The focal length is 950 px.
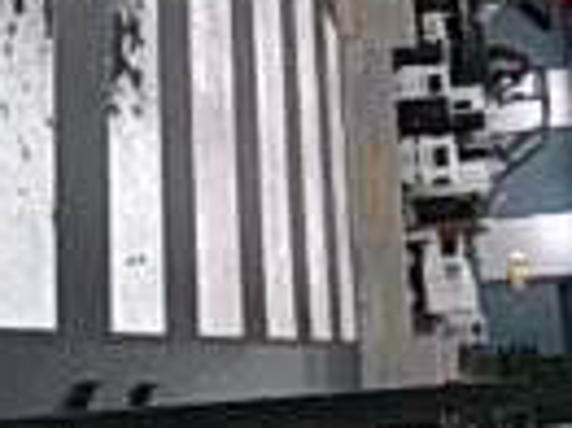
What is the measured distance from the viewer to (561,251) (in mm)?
7156

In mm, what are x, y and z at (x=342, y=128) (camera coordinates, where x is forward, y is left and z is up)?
(6661, -414, 603)

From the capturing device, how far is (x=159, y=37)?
3.245m

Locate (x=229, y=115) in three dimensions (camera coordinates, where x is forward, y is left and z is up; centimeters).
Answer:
(399.1, 22.4, 41.2)

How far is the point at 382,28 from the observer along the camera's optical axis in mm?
6989

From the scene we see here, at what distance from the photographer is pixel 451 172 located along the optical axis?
729.8 centimetres

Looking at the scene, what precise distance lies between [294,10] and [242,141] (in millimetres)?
1535

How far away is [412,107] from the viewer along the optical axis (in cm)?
733.7

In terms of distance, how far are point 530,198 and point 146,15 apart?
4811mm

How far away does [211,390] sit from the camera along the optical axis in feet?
11.355

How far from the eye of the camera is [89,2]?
106.71 inches

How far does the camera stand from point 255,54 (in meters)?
4.451

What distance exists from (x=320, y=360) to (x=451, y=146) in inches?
102.60

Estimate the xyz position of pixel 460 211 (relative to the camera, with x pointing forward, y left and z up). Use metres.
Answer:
(7.299, -1.372, 0.020)

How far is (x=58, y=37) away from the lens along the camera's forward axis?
8.244ft
